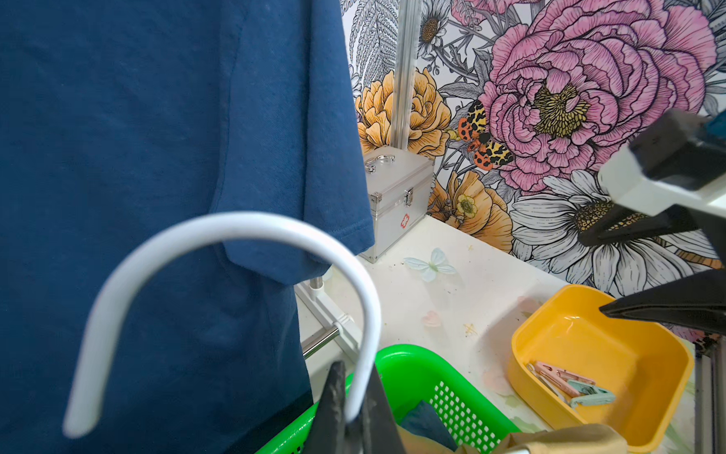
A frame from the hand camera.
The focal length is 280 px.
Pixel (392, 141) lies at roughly 32.9 inches from the camera.
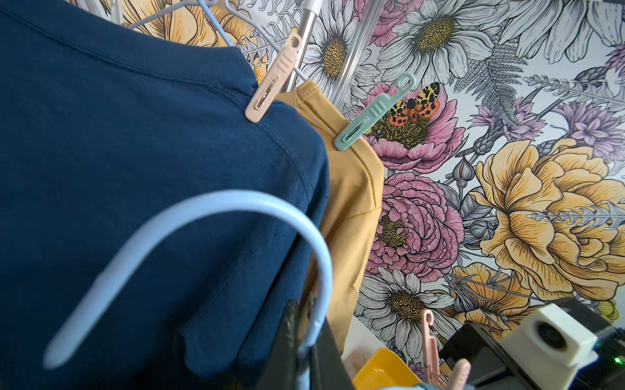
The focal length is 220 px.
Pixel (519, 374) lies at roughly 8.2 inches from the camera.
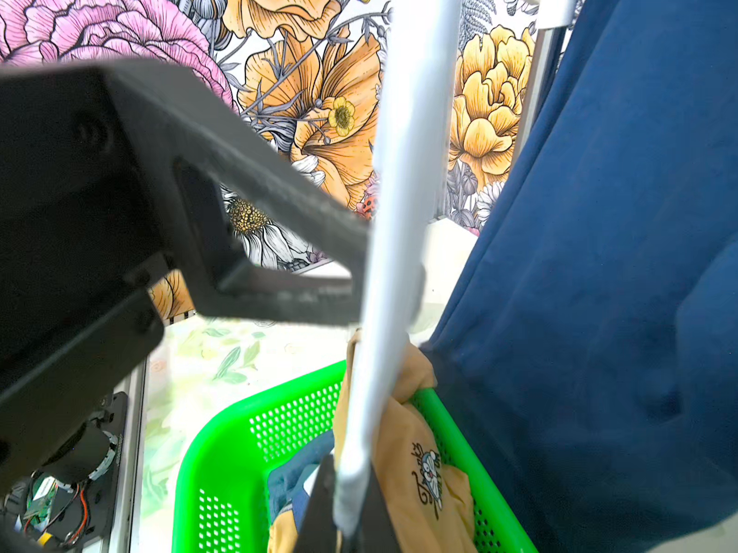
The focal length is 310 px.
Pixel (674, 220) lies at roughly 7.4 inches from the camera.
